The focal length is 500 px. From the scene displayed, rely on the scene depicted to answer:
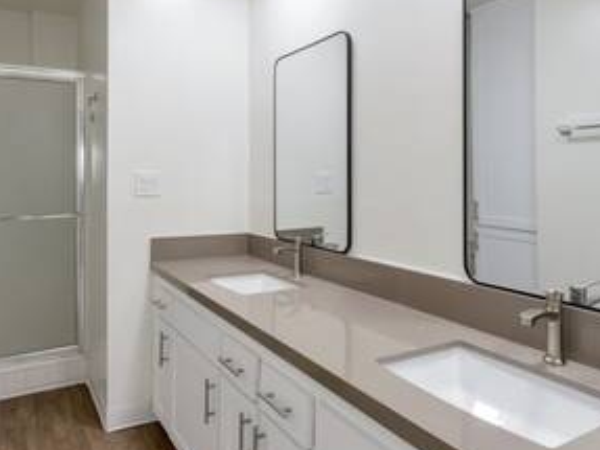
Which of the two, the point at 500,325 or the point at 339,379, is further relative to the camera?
the point at 500,325

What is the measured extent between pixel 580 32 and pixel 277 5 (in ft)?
5.28

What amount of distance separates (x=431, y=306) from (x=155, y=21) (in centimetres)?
192

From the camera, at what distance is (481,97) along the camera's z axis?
4.65ft

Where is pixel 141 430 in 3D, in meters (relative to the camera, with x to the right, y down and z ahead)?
(-0.80, 1.01, 2.59)

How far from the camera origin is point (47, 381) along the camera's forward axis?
3098 mm

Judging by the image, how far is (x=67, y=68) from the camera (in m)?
3.76

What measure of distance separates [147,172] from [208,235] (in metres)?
0.47

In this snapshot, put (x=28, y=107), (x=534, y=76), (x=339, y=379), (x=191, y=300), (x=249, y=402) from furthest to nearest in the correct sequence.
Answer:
1. (x=28, y=107)
2. (x=191, y=300)
3. (x=249, y=402)
4. (x=534, y=76)
5. (x=339, y=379)

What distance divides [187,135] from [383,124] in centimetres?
121

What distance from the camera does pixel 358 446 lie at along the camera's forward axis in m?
1.06

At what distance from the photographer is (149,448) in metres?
2.42

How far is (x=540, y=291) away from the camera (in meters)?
1.30

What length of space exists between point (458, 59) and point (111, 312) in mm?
1974

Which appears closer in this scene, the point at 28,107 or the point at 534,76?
the point at 534,76

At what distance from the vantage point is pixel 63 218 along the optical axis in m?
3.29

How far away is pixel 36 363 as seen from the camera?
3088mm

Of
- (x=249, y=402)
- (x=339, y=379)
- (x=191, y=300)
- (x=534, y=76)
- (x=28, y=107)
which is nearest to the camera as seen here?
(x=339, y=379)

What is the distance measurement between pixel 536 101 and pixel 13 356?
3.21 meters

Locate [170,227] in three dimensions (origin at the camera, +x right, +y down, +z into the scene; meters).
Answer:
(-0.68, -0.01, 2.61)

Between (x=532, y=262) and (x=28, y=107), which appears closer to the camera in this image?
(x=532, y=262)

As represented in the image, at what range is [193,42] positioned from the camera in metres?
2.55

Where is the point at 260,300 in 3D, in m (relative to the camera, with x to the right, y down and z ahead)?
(-0.14, 0.25, 1.79)
